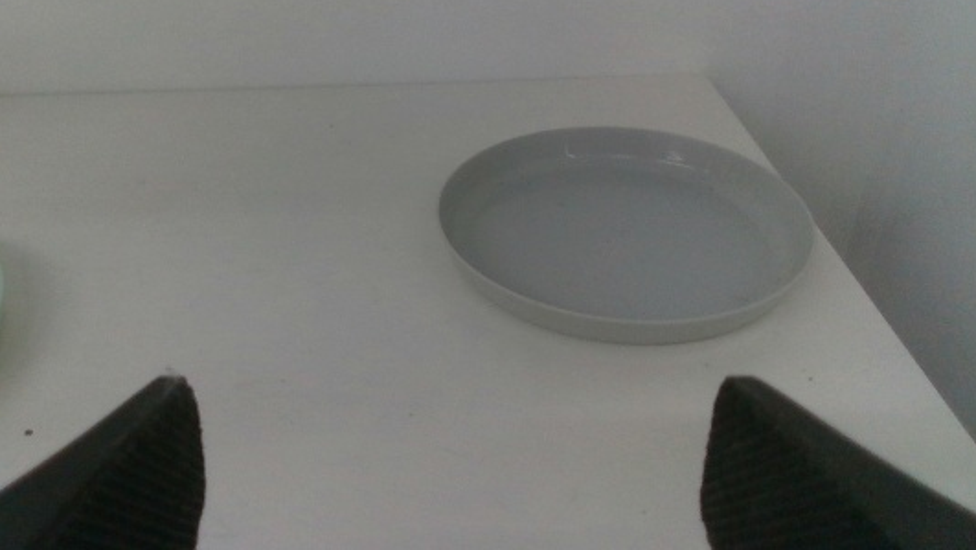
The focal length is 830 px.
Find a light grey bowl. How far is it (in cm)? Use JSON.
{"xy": [625, 229], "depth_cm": 43.8}
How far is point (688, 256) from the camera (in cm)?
41.6
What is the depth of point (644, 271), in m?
0.41
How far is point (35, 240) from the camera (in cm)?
45.0
